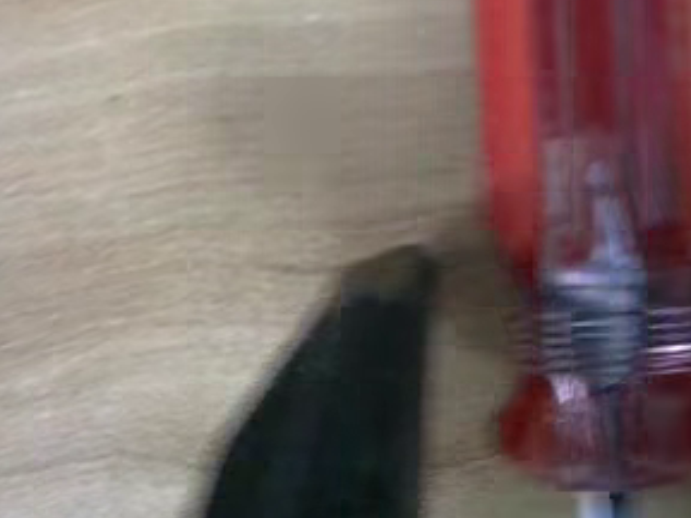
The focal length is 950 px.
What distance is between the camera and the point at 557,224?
3.99 inches

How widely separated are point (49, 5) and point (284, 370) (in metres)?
0.057

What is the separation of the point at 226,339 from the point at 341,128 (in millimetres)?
28

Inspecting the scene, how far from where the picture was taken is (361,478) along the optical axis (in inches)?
2.87

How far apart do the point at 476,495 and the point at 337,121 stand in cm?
4.5

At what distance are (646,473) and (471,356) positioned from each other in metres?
0.023

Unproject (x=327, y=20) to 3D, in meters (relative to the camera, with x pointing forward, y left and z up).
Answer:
(0.112, 0.002, 0.028)

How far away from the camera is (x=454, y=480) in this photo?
0.106 metres

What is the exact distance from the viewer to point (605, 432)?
10.0cm

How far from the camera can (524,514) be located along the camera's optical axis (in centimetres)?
10.4

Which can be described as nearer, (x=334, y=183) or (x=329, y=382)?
(x=329, y=382)

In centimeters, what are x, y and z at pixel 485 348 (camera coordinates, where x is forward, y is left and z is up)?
(10.6, -1.6, -1.0)

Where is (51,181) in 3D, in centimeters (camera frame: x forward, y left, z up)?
(11.8, 3.4, 0.9)

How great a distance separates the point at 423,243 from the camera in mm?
108

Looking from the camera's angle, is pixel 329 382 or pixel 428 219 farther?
pixel 428 219

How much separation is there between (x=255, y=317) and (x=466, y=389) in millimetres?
26

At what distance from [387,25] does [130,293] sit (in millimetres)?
43

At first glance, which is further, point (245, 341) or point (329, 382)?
point (245, 341)

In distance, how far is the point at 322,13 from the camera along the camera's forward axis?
4.42 inches

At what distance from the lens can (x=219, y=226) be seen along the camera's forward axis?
0.375ft

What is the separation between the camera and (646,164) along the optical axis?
9.9 cm
